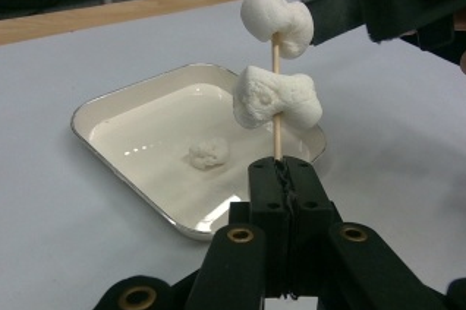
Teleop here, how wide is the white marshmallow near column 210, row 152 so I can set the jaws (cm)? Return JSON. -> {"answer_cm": 1.9}
